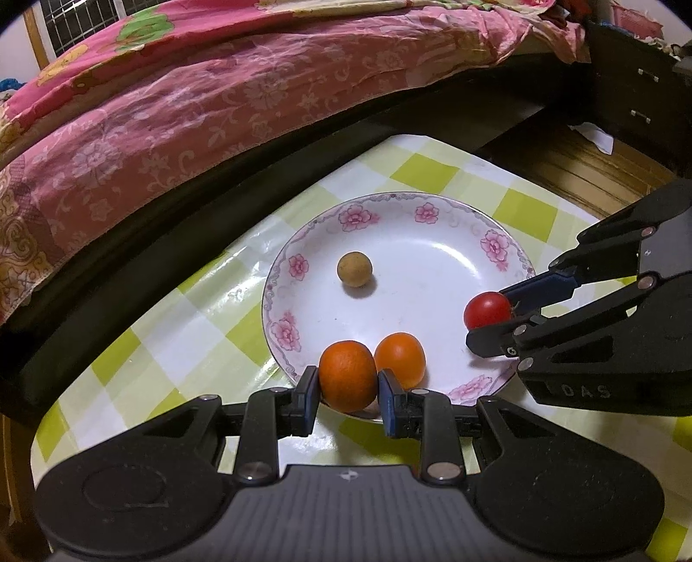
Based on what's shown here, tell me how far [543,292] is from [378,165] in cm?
23.6

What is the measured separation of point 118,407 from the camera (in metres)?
0.201

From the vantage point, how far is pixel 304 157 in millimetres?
299

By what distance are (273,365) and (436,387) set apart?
0.110 metres

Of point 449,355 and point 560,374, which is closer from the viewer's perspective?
point 560,374

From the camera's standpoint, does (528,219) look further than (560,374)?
Yes

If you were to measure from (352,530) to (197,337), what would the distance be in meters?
0.227

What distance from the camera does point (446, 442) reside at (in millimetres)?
74

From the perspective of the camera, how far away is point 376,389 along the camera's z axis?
153 millimetres

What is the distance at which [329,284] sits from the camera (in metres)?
0.242

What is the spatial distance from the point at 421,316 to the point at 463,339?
0.033 m

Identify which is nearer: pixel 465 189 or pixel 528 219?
pixel 528 219

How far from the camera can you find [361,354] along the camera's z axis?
0.152 metres

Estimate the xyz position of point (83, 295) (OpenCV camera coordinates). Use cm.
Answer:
(-23.2, -0.4, 21.2)

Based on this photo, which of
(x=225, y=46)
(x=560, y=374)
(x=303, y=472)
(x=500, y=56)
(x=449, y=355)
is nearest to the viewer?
(x=303, y=472)

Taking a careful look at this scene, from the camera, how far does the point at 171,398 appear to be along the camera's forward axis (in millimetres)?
207

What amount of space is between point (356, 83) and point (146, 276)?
29.3 cm

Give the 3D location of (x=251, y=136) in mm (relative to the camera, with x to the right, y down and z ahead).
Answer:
(-89, -151, 261)

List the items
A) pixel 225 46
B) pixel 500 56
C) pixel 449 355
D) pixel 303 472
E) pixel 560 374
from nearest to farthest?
pixel 303 472, pixel 560 374, pixel 449 355, pixel 225 46, pixel 500 56

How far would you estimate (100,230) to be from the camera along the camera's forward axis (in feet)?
0.686

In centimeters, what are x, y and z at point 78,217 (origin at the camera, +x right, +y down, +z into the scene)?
(-22.3, -6.8, 19.0)

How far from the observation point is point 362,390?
14.7 centimetres

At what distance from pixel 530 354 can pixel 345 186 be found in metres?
0.251
